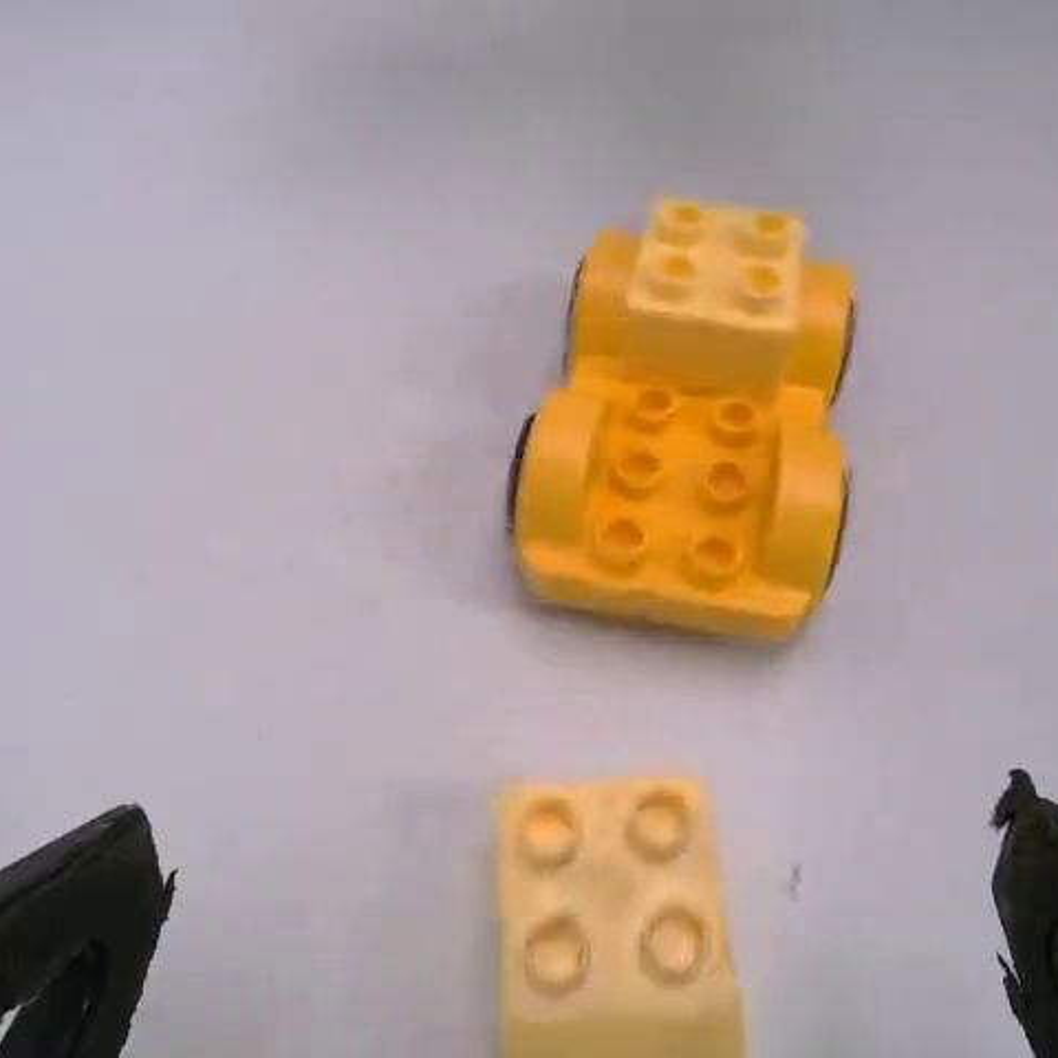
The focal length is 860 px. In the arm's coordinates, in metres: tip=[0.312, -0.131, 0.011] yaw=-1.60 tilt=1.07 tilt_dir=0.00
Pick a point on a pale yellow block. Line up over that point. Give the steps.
Pale yellow block: pixel (708, 331)
Going straight down, the gripper lands at: (591, 909)
Gap right in the picture ≈ 0.024 m
Gap up in the picture ≈ 0.097 m
Picture right, in the arm's axes = (cos(yaw), sin(yaw)) = (cos(-1.60), sin(-1.60)) = (-0.029, -1.000)
Picture up, in the arm's axes = (-sin(yaw), cos(yaw)) = (1.000, -0.029)
Move = gap right · picture right + gap up · picture up = 0.024 · (-0.029, -1.000) + 0.097 · (1.000, -0.029) = (0.096, -0.027) m
Goal = tip + move = (0.312, -0.131) + (0.096, -0.027) = (0.408, -0.158) m
Length of the move = √(0.096² + (-0.027)²) = 0.100 m
Lined up already (within 0.02 m)? 0.100 ≥ 0.02, so no
